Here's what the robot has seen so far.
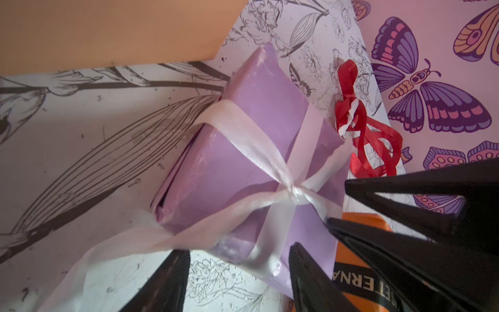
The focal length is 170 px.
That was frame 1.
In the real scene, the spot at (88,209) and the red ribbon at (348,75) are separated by 17.2 in, point to point.
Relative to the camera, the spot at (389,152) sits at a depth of 16.2 in.
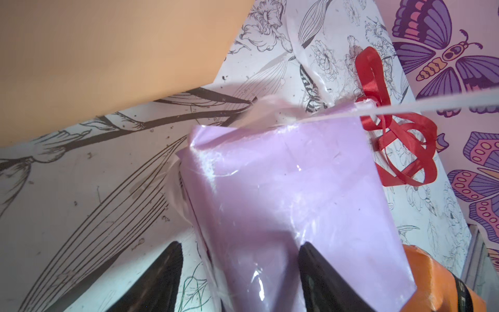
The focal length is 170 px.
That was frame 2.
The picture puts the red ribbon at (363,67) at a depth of 12.0 in.
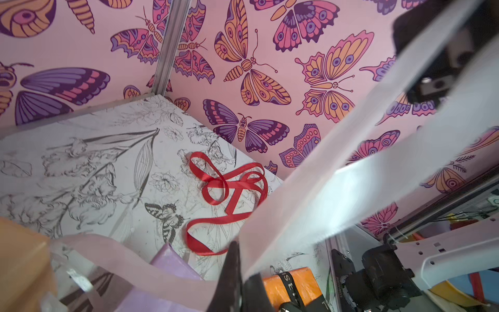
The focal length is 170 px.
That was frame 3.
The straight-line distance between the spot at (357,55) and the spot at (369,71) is 2.2 in.
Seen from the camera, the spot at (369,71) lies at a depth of 18.9 in.
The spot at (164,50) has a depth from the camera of 23.0 in.
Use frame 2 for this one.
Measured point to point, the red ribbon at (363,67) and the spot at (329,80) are 3.3 in apart.
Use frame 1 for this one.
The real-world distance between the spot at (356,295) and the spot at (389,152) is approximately 14.8 in.
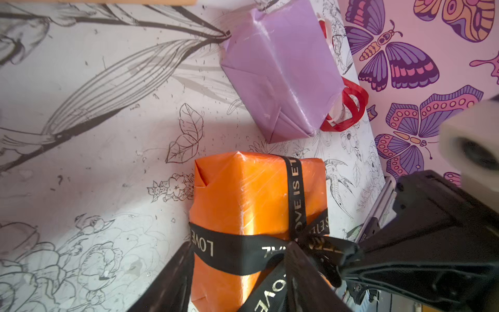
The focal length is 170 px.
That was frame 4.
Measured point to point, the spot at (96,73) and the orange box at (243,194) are 6.4 in apart.
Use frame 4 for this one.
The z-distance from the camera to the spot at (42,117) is 5.2 in.
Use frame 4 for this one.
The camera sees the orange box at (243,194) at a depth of 5.0 in.
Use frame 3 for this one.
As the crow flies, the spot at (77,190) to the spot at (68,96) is 9.2 in.
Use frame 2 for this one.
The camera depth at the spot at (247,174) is 3.5 in.
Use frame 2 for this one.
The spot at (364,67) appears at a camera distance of 11.9 in.
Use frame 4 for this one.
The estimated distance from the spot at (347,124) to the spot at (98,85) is 18.2 in.
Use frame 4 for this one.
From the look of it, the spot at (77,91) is 5.7 in from the camera.
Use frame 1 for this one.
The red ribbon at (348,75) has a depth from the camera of 13.9 in.
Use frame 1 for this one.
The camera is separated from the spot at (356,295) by 6.2 in.
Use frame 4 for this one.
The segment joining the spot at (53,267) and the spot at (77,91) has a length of 5.0 in.
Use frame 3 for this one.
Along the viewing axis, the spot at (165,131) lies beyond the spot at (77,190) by 8.6 in.
